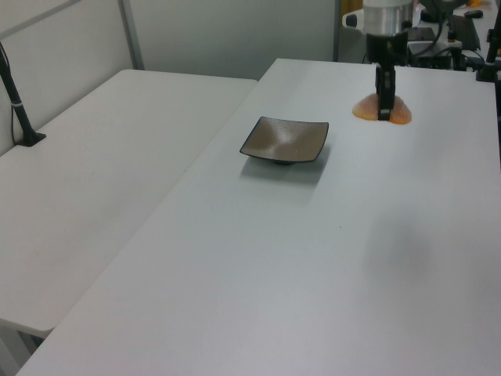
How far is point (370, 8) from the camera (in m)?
0.848
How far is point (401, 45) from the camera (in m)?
0.877
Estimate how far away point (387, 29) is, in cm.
85.0
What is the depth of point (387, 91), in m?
0.894
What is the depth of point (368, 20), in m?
0.865
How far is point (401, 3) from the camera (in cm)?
82.9
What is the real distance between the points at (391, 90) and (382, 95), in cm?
2.0
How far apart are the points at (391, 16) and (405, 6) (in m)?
0.030
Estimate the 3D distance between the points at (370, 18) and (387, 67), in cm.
9.6
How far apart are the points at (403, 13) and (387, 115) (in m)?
0.202
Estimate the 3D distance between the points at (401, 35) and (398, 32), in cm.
3.3
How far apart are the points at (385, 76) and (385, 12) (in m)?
0.118
